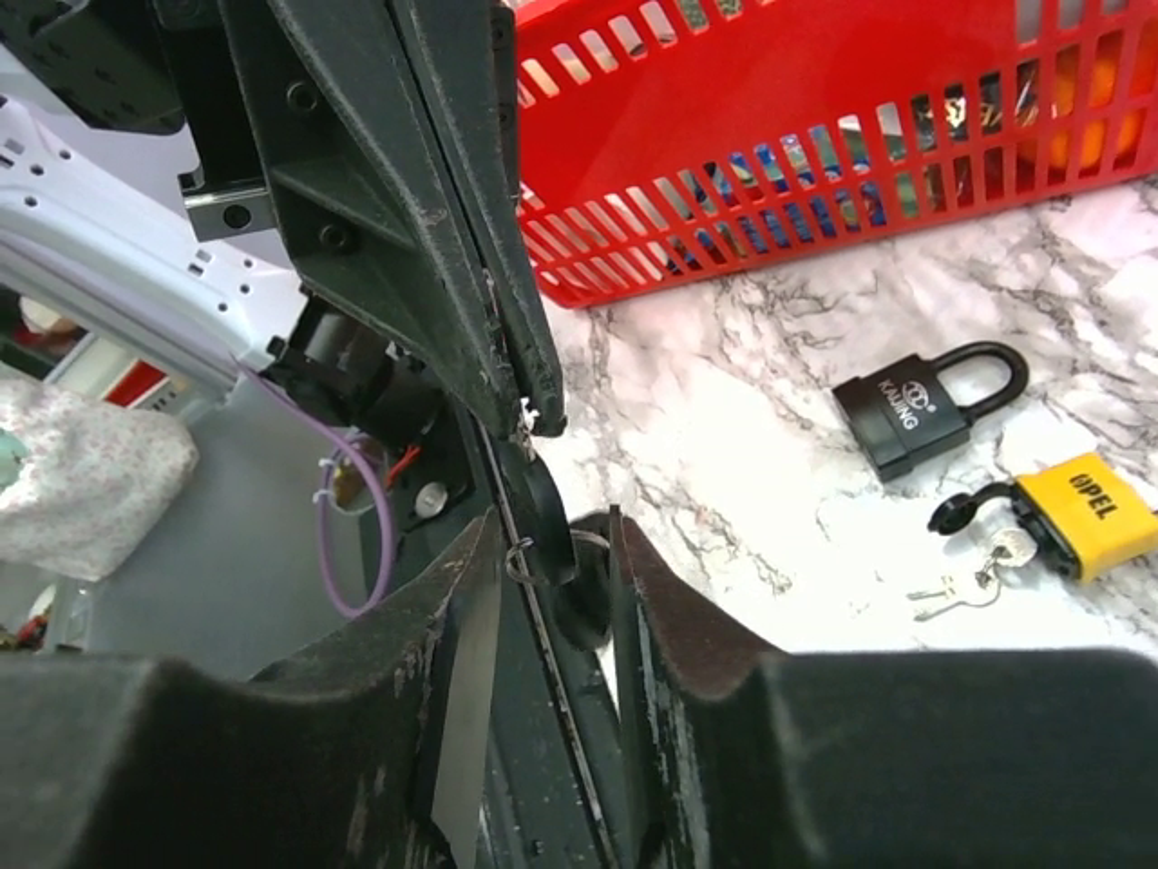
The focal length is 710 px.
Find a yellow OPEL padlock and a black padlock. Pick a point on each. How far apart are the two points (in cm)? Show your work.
Yellow OPEL padlock: pixel (1088, 524), depth ~ 28.7 cm
Black padlock: pixel (901, 417), depth ~ 35.4 cm
Gap in the image plane ~ 6.6 cm
Depth gap = 35.4 - 28.7 = 6.7 cm
Total distance = sqrt(gap in the image plane**2 + depth gap**2) = sqrt(6.6**2 + 6.7**2) = 9.4 cm
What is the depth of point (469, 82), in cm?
12.4
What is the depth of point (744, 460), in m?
0.420
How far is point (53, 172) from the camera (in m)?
0.397
